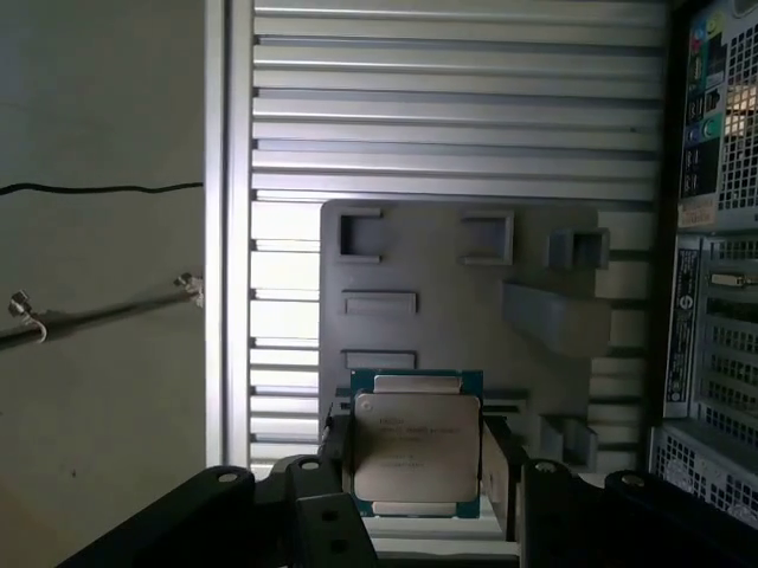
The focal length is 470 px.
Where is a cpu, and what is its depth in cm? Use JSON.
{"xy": [417, 444], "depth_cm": 15.8}
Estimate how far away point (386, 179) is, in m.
0.369
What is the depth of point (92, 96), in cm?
118.6
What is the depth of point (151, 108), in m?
1.186
